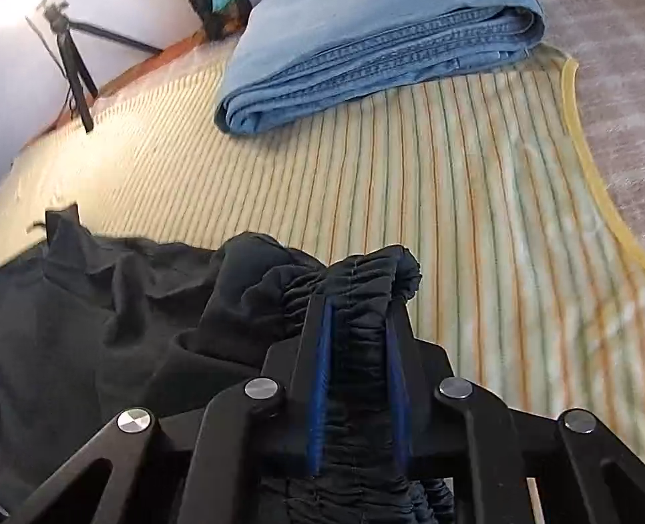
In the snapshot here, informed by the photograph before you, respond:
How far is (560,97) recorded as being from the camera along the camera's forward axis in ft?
0.677

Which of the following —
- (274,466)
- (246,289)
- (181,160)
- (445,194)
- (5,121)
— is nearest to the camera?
(274,466)

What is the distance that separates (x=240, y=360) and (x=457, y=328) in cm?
9.5

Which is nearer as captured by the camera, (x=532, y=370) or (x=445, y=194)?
(x=532, y=370)

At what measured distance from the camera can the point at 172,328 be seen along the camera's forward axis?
0.210 m

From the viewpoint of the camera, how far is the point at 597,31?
22.2 cm

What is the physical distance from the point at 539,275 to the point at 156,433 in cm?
16.4

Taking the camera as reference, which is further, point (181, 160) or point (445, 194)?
point (181, 160)

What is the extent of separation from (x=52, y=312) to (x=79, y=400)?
9.4 cm

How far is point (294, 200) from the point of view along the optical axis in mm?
254

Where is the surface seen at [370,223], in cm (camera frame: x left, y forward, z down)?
(-2.6, 22.3, -2.1)

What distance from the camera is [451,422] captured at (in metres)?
0.072

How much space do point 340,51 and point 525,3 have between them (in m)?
0.129

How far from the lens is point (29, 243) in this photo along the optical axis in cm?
41.9

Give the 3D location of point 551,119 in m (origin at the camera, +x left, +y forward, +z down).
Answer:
(-0.132, 0.204, -0.079)

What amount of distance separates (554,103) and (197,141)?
0.285 m

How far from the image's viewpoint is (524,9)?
8.21 inches

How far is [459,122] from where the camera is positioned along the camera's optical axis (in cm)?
22.8

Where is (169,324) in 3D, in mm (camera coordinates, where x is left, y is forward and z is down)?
(82, 212, 35)

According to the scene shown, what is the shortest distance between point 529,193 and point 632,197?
0.057 meters

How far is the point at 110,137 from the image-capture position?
0.447 meters

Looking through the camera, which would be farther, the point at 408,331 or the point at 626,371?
the point at 626,371

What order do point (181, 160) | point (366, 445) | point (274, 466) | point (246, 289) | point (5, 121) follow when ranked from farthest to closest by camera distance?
point (5, 121)
point (181, 160)
point (246, 289)
point (366, 445)
point (274, 466)
